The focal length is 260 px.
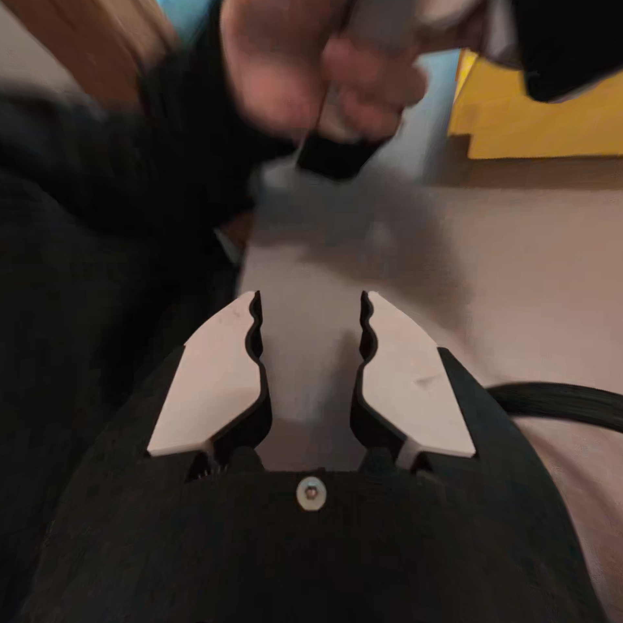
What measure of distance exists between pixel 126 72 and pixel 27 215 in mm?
538

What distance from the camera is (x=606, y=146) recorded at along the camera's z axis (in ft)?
0.570

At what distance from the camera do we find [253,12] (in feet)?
0.351

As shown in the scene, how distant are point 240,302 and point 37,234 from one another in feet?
0.613

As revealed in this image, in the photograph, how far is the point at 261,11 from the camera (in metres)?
0.105

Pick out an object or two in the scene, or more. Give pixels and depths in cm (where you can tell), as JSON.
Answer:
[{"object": "black cable", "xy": [557, 404]}, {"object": "dark sleeve", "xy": [175, 141], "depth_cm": 18.8}, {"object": "beige table", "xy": [489, 268], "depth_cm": 18.2}]

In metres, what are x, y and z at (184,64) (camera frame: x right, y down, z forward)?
(-0.076, -0.147, 0.156)

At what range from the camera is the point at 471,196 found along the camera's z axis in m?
0.203

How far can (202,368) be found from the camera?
8.2 centimetres

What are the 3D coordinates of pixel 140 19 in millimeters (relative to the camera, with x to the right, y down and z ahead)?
(-321, -552, 495)

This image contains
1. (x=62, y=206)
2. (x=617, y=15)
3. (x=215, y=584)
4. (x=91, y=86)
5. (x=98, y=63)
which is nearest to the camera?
(x=215, y=584)

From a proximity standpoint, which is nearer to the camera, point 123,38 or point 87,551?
point 87,551

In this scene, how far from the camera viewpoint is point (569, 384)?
0.494ft

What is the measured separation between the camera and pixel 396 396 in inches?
2.91

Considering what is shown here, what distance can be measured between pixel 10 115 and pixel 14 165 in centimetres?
4.7

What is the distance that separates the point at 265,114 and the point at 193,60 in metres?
0.059

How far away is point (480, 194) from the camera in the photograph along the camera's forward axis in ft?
0.662

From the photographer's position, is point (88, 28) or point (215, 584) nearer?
point (215, 584)
